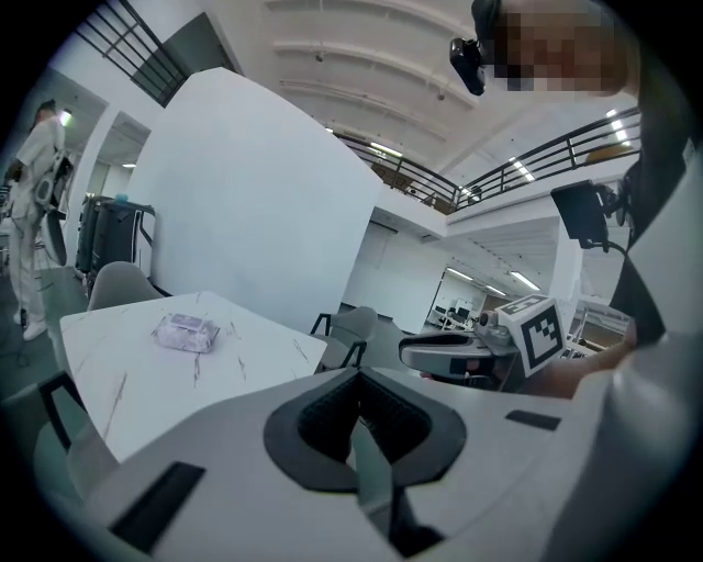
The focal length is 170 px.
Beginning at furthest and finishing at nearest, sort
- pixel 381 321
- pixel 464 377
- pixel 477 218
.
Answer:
1. pixel 381 321
2. pixel 477 218
3. pixel 464 377

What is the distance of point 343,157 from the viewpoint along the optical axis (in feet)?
4.478

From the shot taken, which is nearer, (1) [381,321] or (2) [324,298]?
(2) [324,298]

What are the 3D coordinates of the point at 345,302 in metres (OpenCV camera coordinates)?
(-0.204, 0.470, 4.030)

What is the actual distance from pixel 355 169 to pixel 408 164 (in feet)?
7.460

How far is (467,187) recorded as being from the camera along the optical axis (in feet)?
8.894

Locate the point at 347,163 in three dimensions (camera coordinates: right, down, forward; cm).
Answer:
(-5.9, -115.5, 138.1)

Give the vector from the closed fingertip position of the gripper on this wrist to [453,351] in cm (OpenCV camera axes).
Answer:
(10.0, 2.1, 4.8)

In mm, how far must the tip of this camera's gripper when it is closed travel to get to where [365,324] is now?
1227

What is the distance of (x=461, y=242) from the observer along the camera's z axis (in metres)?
3.082

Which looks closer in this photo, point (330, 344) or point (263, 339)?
point (263, 339)

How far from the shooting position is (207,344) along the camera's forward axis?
343 millimetres

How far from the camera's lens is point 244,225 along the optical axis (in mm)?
1328

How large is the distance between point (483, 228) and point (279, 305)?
2.896 meters

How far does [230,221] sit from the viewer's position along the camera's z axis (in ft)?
4.282

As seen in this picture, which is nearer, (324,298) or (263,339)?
(263,339)

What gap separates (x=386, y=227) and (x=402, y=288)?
5.024 ft

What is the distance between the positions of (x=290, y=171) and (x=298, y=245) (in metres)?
0.708

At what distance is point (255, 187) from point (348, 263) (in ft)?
3.817

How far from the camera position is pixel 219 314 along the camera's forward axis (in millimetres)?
557

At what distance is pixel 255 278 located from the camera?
141.5 cm

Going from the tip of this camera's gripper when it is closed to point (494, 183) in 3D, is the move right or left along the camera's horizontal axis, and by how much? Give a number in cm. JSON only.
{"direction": "right", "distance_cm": 249.0}

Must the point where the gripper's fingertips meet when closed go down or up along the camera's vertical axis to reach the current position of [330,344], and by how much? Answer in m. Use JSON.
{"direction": "down", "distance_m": 0.436}

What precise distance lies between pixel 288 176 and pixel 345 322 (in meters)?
1.434

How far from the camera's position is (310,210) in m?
1.390

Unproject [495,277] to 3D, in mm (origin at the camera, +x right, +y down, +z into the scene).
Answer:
(4158, -182, 3982)

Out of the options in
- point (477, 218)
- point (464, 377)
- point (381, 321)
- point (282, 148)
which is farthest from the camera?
point (381, 321)
